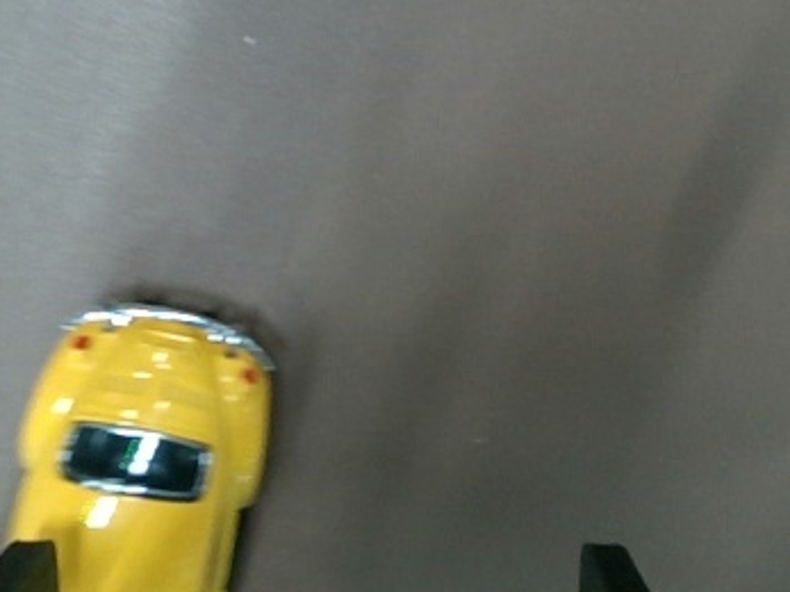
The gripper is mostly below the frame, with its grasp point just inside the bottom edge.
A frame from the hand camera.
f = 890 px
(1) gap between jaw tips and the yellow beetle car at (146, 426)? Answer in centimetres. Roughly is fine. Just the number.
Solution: 4
